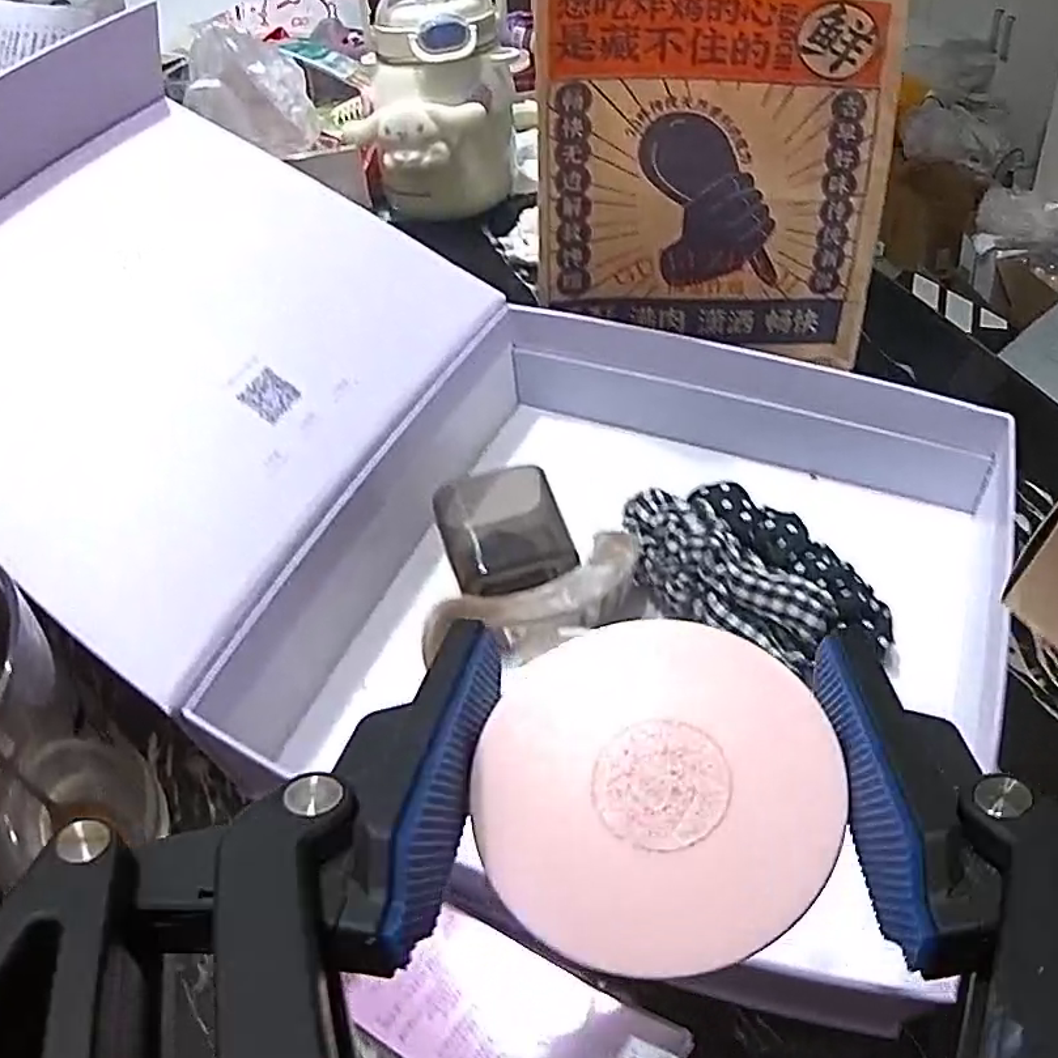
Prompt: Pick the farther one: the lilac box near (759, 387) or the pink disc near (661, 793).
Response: The lilac box.

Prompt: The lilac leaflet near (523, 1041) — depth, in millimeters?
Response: 168 millimeters.

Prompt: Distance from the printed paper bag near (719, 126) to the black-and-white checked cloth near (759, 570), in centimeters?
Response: I get 17.9 centimeters.

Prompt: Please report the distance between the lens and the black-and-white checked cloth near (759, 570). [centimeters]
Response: I'd estimate 26.4 centimeters.

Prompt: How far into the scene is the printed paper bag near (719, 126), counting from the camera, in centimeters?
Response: It's roughly 31.3 centimeters from the lens.

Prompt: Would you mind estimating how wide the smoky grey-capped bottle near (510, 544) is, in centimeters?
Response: Best guess: 4.3 centimeters.

